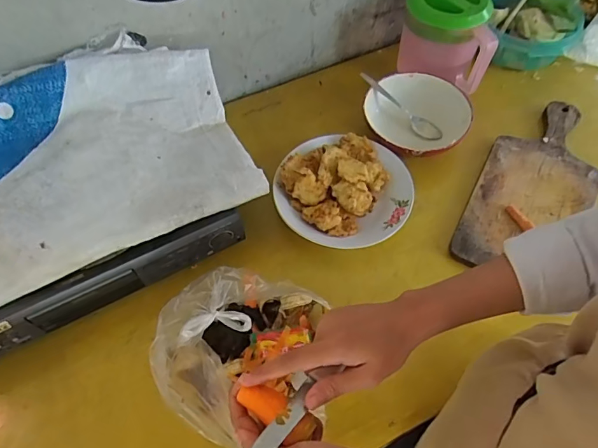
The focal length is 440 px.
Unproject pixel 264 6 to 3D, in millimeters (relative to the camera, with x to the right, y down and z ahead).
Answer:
(-53, -343, 678)

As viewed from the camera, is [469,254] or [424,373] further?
[469,254]

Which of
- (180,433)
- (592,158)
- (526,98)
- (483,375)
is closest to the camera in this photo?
(483,375)

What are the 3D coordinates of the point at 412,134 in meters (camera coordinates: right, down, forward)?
(0.193, -0.152, 0.738)

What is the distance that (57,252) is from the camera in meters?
0.50

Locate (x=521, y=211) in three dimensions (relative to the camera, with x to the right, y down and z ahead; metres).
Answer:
(0.329, -0.019, 0.645)

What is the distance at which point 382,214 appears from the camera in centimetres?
64.8

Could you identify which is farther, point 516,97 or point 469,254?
point 516,97

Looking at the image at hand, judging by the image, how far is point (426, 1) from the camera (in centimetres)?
70.8

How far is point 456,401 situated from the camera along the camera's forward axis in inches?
16.81

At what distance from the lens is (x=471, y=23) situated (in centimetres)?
68.2

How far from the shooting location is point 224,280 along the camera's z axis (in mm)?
533

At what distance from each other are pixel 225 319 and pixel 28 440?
0.903 feet

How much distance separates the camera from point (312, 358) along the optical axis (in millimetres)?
349

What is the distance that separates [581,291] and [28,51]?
69.5 centimetres

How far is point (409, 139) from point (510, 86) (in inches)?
9.27

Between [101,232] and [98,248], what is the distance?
19 millimetres

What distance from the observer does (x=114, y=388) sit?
55.4 centimetres

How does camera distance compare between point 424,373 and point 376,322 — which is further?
point 424,373

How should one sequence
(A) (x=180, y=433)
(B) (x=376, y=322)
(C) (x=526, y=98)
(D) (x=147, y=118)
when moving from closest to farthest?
(B) (x=376, y=322)
(A) (x=180, y=433)
(D) (x=147, y=118)
(C) (x=526, y=98)

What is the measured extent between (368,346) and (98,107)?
46.7 cm

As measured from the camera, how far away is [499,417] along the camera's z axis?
14.50 inches

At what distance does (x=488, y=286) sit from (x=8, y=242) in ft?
1.68
